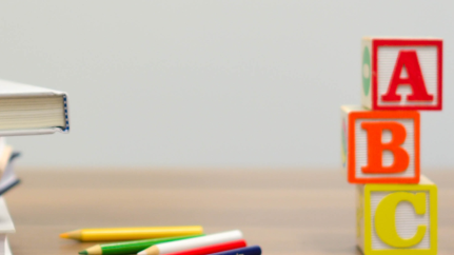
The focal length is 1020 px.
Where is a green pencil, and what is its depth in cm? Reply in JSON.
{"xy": [127, 247], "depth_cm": 62.4}
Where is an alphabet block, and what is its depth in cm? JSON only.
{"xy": [401, 74], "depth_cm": 63.3}
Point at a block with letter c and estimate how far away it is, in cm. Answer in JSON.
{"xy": [397, 220], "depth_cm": 62.9}
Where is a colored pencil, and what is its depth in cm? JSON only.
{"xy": [131, 233], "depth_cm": 64.8}
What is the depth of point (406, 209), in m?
0.629
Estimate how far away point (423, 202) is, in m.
0.629
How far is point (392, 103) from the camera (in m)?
0.633
